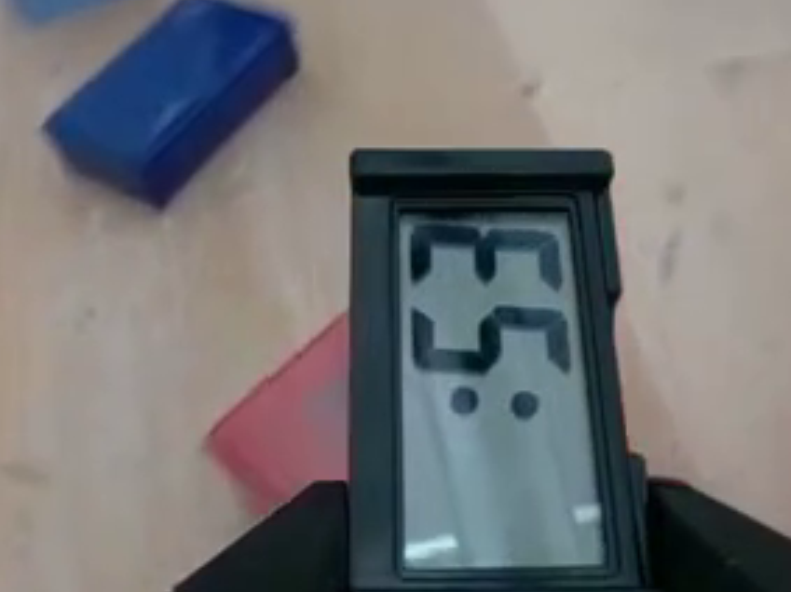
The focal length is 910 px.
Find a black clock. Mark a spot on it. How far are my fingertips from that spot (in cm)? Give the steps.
Where the fingertips would meet: pixel (494, 515), depth ≈ 10.9 cm
Black clock: pixel (484, 392), depth ≈ 10.6 cm
Ahead = object depth - fingertip depth = 10.6 - 10.9 = -0.3 cm
Right of the fingertips ≈ -0.1 cm
Down from the fingertips ≈ -1.5 cm
Total distance = √(ahead² + right² + down²) = √((-0.3)² + (-0.1)² + (-1.5)²) = 1.5 cm
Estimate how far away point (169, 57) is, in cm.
23.0
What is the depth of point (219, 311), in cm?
20.6
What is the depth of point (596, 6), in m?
0.253
